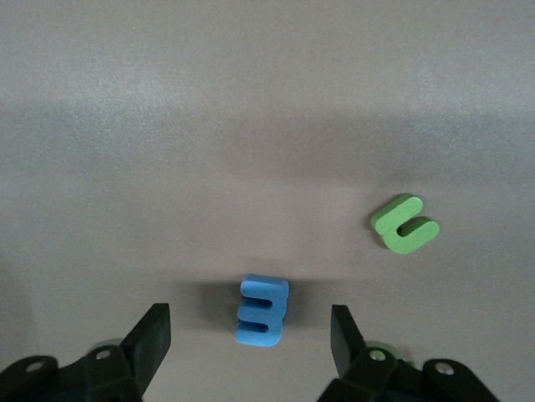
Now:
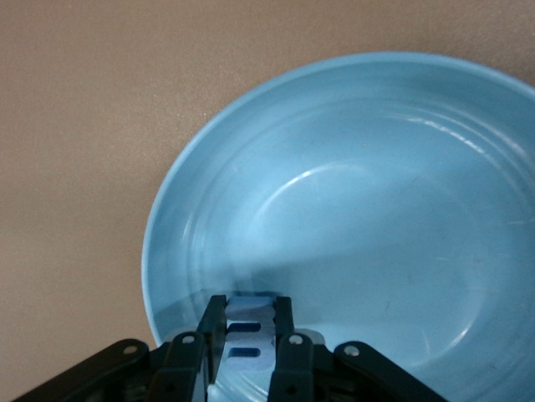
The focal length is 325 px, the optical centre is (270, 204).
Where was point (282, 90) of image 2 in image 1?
out of view
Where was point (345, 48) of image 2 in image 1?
out of view
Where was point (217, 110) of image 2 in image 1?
out of view
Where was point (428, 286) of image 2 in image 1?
out of view
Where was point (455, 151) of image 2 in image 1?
out of view
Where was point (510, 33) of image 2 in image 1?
out of view
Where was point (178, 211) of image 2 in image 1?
out of view
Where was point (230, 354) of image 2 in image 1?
moved
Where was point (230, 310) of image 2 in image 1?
on the gripper
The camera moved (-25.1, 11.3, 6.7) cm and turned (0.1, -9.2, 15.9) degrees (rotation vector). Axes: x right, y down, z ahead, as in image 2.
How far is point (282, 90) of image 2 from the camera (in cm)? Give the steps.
Same point in image 1: out of view, so can't triangulate
Depth by eye ~ 12.2 cm
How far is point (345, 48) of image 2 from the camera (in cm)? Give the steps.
Same point in image 1: out of view, so can't triangulate
Depth by eye ~ 13.6 cm
